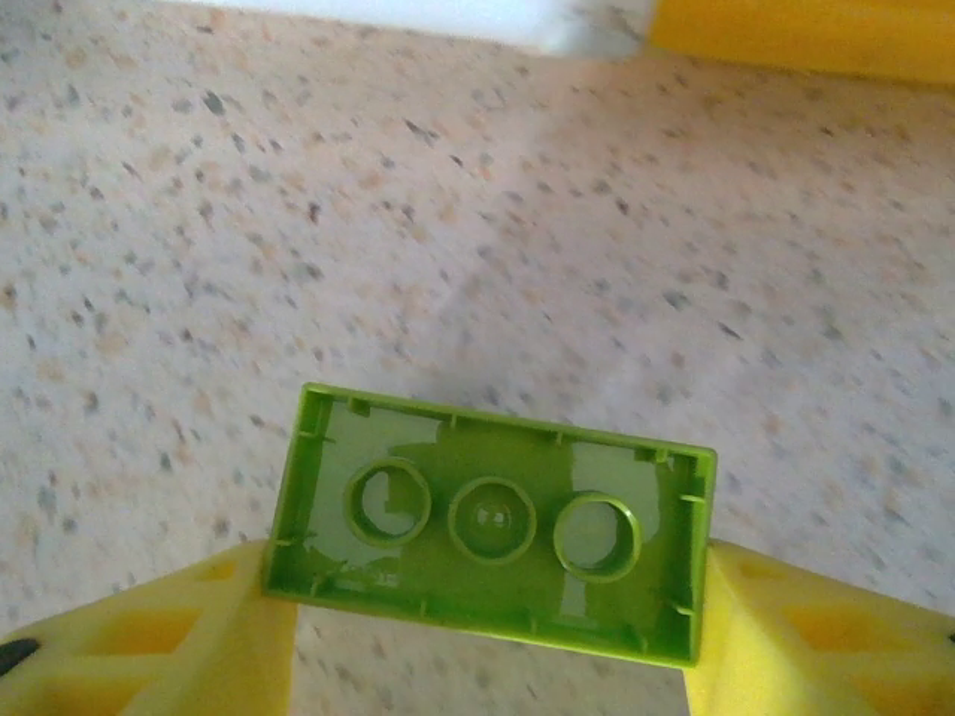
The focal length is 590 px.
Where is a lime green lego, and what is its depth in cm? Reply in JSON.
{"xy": [469, 521], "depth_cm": 8.8}
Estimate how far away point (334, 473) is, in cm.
9.1
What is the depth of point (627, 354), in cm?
11.1
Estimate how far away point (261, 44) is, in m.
0.115
